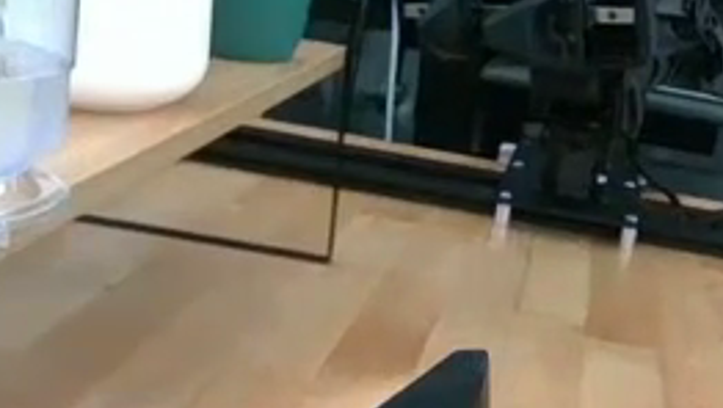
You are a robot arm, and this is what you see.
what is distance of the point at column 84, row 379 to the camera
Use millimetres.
464 mm.
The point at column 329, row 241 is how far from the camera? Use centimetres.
67.5 cm.
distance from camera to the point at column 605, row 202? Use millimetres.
756 mm.
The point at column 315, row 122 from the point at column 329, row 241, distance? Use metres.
0.313 m.
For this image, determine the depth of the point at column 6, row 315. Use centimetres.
52.5 cm.
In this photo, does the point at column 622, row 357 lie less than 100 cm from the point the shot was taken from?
Yes.
